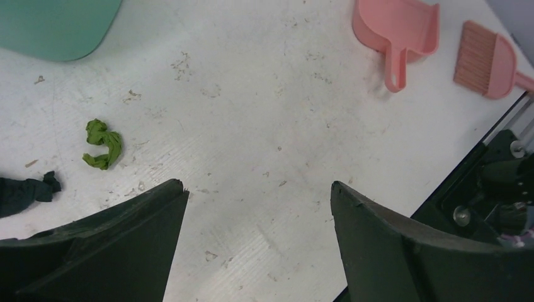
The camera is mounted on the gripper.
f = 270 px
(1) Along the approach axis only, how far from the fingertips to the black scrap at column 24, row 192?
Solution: 58 mm
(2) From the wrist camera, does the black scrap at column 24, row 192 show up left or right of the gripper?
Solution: left
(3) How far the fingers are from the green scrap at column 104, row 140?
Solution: 216 mm
